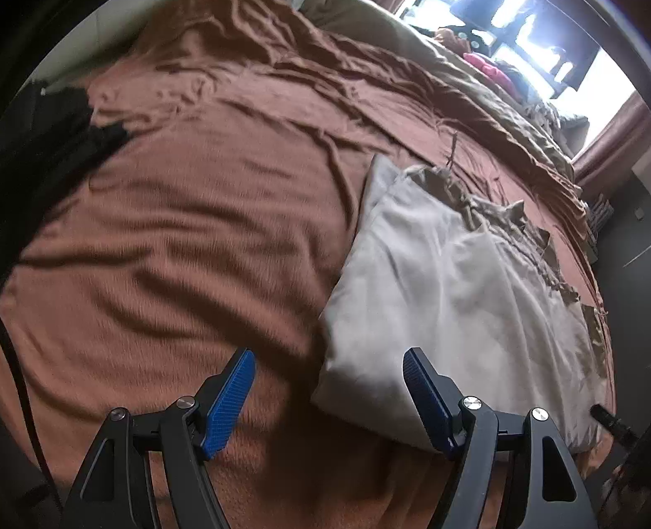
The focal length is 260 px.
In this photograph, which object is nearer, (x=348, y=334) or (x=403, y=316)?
(x=348, y=334)

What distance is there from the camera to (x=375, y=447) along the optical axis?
0.13 m

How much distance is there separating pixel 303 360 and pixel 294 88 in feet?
1.41

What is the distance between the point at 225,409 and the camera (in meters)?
0.07

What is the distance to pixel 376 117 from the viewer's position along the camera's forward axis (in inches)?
15.64

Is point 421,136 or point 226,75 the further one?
point 421,136

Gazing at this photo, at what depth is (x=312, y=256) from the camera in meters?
0.19

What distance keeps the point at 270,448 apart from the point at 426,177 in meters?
0.30

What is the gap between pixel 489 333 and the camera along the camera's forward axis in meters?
0.17

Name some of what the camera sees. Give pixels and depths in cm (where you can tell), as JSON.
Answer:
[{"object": "large pale grey garment", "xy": [441, 277], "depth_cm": 19.9}, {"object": "olive duvet", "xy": [408, 48]}, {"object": "brown bed cover", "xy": [179, 202], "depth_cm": 17.8}]

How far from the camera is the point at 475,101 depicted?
69.5 centimetres

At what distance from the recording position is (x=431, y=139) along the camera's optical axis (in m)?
0.44

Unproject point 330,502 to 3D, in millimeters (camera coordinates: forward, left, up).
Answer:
(103, -3, -139)

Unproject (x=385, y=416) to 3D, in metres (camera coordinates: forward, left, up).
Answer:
(0.116, -0.032, -0.080)

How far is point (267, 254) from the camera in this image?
0.18m

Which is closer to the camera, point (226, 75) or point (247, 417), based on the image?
point (247, 417)

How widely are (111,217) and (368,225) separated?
20.4 cm

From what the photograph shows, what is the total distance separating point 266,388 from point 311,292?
0.234 feet
